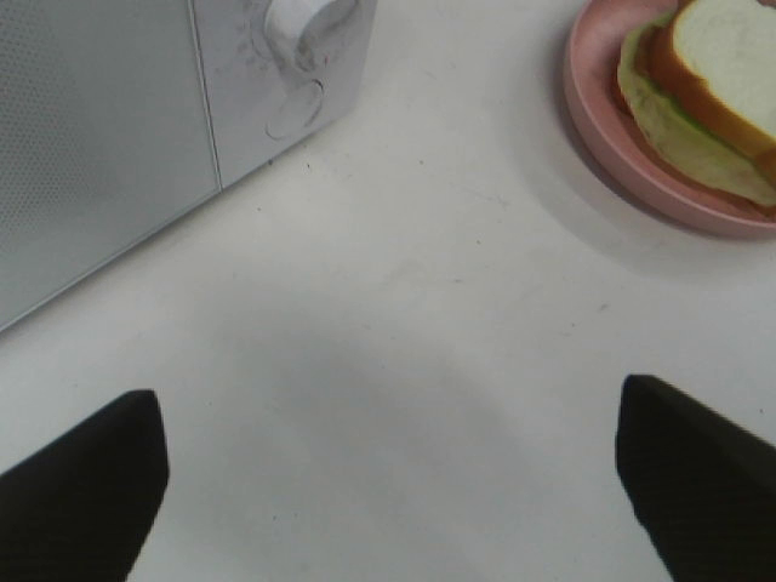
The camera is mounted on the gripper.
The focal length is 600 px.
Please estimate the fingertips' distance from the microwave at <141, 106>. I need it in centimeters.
16.3 cm
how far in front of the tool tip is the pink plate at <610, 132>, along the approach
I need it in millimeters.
281 mm
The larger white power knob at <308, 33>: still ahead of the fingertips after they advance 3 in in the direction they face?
yep
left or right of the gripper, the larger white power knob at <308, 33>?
left
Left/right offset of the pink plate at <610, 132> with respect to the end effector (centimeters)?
right: 14.6 cm
